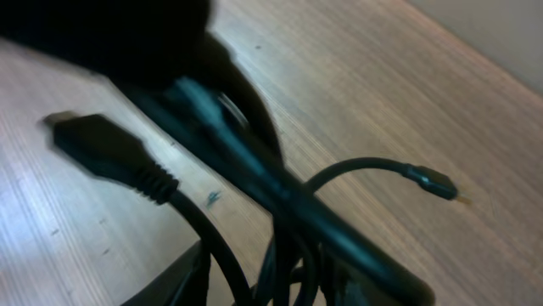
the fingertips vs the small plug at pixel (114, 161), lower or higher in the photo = Lower
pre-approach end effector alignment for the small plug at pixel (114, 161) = Left by 49 mm; up by 33 mm
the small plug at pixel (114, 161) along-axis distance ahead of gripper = 5 mm
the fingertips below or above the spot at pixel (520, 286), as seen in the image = Above
